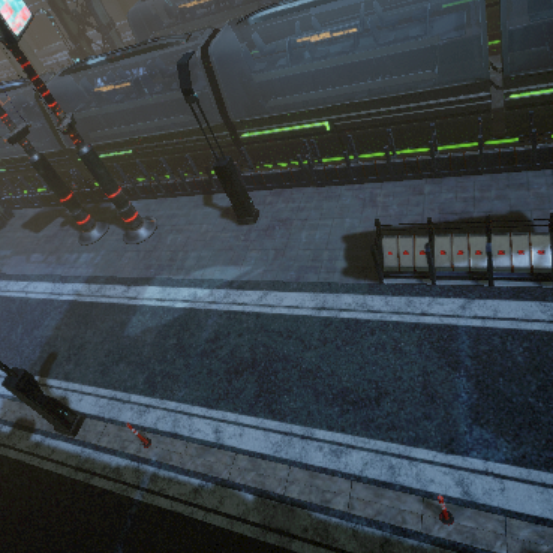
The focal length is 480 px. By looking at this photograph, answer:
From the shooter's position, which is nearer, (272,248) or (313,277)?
(313,277)

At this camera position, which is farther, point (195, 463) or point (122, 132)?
point (122, 132)

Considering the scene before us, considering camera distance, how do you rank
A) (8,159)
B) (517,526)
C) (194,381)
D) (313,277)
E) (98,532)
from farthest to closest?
(8,159)
(313,277)
(194,381)
(98,532)
(517,526)

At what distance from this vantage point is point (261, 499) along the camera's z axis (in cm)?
1028

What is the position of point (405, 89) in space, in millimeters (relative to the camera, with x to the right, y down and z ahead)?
(4118, -6149, 15533)

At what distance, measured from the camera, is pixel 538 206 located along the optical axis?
1275 cm

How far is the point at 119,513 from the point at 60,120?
1084cm

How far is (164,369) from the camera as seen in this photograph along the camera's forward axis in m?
13.0

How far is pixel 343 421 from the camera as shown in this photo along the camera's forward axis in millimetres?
10750

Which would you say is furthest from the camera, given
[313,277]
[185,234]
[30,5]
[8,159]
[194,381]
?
[30,5]

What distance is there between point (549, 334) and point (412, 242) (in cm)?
334

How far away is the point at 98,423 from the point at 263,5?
1786cm

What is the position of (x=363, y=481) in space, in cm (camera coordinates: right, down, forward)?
(154, 378, 996)

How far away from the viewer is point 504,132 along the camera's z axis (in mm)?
15385

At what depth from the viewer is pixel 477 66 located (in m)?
15.1

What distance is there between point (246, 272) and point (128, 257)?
4.99 metres

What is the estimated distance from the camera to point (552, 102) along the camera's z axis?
13.4 m

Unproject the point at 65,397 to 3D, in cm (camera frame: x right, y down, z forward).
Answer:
(-601, 336, 1344)

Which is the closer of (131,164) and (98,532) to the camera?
(98,532)

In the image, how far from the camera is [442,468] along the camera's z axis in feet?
31.8

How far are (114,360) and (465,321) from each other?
9200 millimetres

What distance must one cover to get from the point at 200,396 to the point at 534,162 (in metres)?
10.6

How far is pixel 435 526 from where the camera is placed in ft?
30.1
